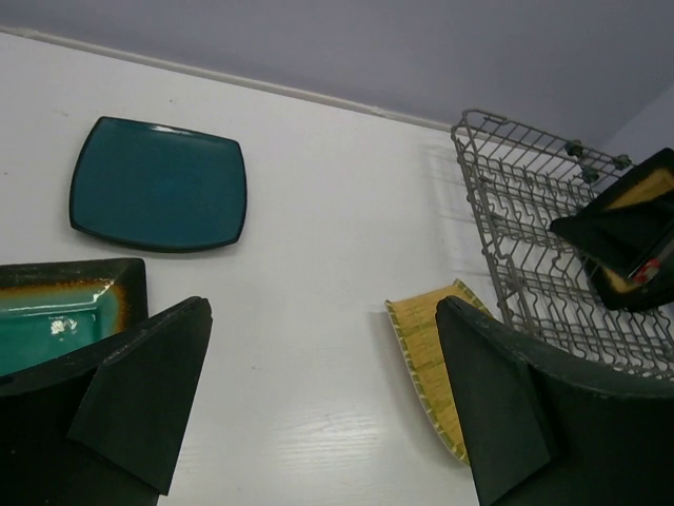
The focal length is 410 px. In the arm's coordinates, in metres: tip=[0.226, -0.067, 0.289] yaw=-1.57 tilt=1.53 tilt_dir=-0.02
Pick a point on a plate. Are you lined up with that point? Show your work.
Plate: at (155, 187)
Going straight down, the gripper lands at: (226, 455)
Error right in the image ≈ -0.126 m
Error up in the image ≈ 0.269 m
Image right, in the arm's axes = (cos(yaw), sin(yaw)) = (cos(-1.57), sin(-1.57)) = (0.001, -1.000)
Image up, in the arm's axes = (-sin(yaw), cos(yaw)) = (1.000, 0.001)
Move = error right × image right + error up × image up = -0.126 × (0.001, -1.000) + 0.269 × (1.000, 0.001) = (0.269, 0.126) m
New position = tip + move = (0.226, -0.067) + (0.269, 0.126) = (0.495, 0.059) m
Length of the move = √(0.269² + 0.126²) = 0.297 m
Lined up (within 0.02 m)? 0.297 ≥ 0.02, so no
